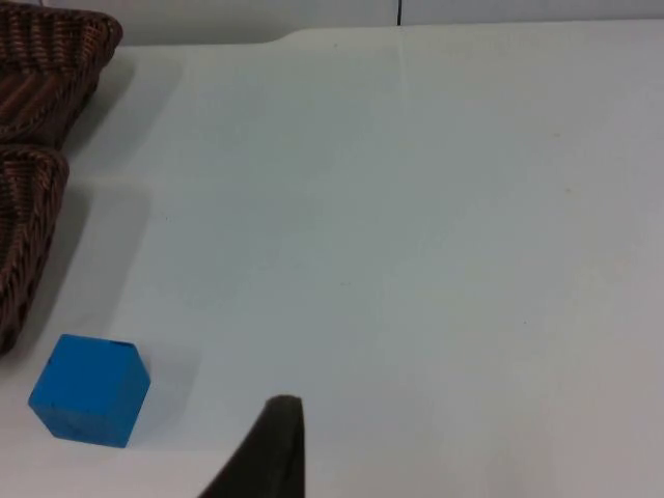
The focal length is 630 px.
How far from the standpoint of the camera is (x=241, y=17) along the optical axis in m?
0.712

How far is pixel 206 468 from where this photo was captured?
39.8cm

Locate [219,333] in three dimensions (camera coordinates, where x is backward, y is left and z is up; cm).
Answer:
(-46.2, 8.1, -4.9)

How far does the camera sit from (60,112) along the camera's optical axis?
1.785ft

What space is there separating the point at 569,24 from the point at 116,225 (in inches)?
21.18

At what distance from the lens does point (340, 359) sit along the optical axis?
1.464ft

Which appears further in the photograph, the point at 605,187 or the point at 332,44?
the point at 332,44

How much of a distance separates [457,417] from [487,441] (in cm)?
2.4

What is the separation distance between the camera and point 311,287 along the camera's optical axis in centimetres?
48.7

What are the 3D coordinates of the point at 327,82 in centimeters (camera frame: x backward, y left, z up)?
(-65.7, 0.4, 19.2)

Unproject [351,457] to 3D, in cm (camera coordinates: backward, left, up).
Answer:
(-40.0, -1.3, -12.0)

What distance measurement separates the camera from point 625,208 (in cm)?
53.3

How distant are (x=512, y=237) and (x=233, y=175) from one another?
0.812 ft

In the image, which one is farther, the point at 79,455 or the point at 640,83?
the point at 640,83

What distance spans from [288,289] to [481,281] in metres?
0.149

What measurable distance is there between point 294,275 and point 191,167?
0.161m

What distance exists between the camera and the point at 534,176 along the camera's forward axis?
560 millimetres

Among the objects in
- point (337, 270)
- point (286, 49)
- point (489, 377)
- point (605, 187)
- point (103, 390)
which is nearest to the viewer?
point (103, 390)

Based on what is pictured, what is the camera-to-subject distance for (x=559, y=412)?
0.417 meters

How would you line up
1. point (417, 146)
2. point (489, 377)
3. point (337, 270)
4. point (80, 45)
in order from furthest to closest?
point (80, 45) → point (417, 146) → point (337, 270) → point (489, 377)

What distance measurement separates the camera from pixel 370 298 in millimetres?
480

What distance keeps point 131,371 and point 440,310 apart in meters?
0.221

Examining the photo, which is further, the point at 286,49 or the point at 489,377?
the point at 286,49
